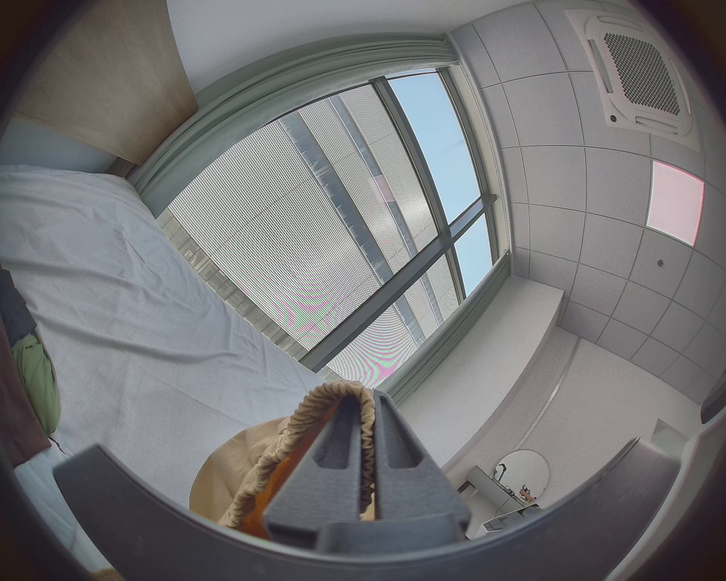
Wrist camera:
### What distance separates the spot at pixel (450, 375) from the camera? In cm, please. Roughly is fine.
189 cm.

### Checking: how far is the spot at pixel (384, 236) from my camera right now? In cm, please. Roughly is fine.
147 cm.

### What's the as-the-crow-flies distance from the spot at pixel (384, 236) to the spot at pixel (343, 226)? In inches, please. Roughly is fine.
14 in.

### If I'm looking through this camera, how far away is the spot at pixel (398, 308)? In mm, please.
1663 mm.

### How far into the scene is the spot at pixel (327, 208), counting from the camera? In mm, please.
1173 mm.

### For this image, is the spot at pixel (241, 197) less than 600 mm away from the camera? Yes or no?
No.

